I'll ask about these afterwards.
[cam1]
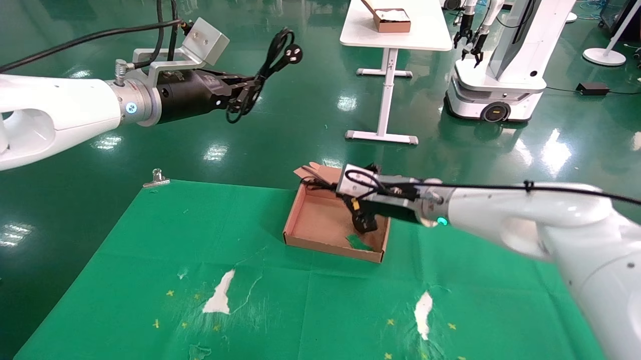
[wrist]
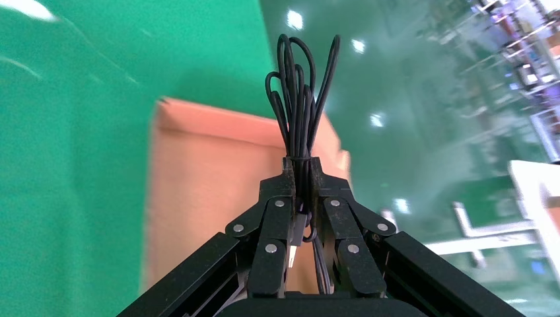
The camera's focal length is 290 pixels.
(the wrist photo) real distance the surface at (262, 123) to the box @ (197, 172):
95 mm.
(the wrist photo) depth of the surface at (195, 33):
390 mm.
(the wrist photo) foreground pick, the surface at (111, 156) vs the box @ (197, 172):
The surface at (111, 156).
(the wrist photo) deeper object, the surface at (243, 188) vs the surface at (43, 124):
The surface at (243, 188).
